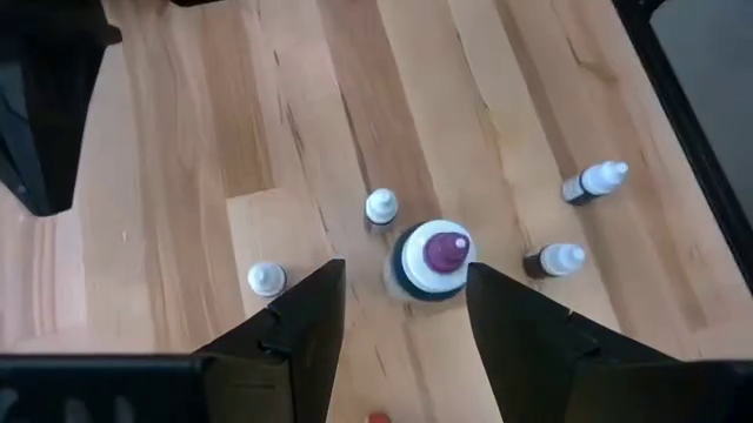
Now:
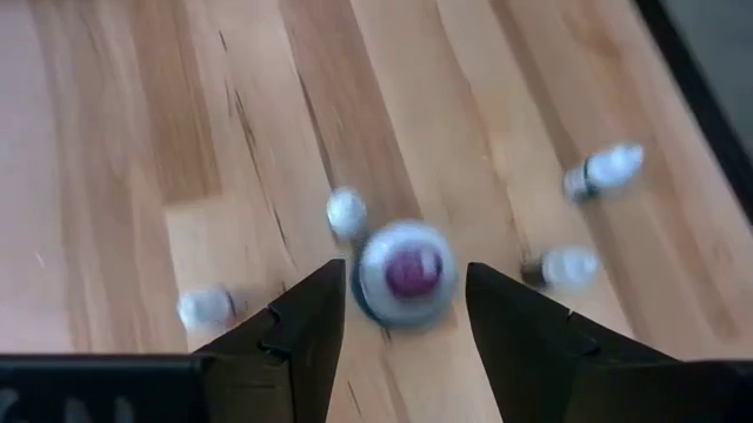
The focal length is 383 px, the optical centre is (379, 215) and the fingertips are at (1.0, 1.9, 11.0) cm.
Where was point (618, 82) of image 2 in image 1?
[614, 106]
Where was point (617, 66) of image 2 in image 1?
[613, 92]
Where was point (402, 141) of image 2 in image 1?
[427, 150]
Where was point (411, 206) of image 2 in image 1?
[432, 205]
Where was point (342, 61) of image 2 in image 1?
[378, 80]
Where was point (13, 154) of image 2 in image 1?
[103, 150]
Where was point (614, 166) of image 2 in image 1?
[605, 178]
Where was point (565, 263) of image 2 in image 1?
[561, 257]
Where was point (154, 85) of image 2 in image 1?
[219, 96]
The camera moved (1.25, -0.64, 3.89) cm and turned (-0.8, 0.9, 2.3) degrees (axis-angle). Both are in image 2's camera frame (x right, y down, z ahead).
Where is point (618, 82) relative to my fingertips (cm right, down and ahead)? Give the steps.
Match in image 1: (614, 106)
Lens distortion: small
With the camera's turn undone = (614, 106) rotated by (0.8, -0.9, -2.3) degrees = (602, 92)
Parallax in x = 602 - 618 = -16 px
Pixels from centre = 602 - 379 = 223 px
Depth = (focal length * move right - pixels from centre * move ahead) / parallax = (383 * 1.25 - 223 * 3.89) / (-16) = (478.75 - 867.47) / (-16) = -388.72 / (-16) = 24.3 cm
Right of the camera: about 15.4 cm
Down from the camera: about -8.5 cm
Offset = (right, down, depth) - fingertips = (15.4, -8.5, 24.3) - (1.0, 1.9, 11.0) = (14.4, -10.4, 13.3) cm
Would closing now pinch that exact spot? no
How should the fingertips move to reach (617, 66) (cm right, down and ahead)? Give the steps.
Match in image 1: (613, 92)
Lens distortion: small
With the camera's turn undone = (613, 92) rotated by (0.8, -0.9, -2.3) degrees = (601, 78)
Parallax in x = 601 - 617 = -16 px
Pixels from centre = 601 - 379 = 222 px
Depth = (focal length * move right - pixels from centre * move ahead) / parallax = (383 * 1.25 - 222 * 3.89) / (-16) = (478.75 - 863.58) / (-16) = -384.83 / (-16) = 24.1 cm
Right of the camera: about 15.2 cm
Down from the camera: about -9.5 cm
Offset = (right, down, depth) - fingertips = (15.2, -9.5, 24.1) - (1.0, 1.9, 11.0) = (14.2, -11.4, 13.1) cm
Would closing now pinch that exact spot? no
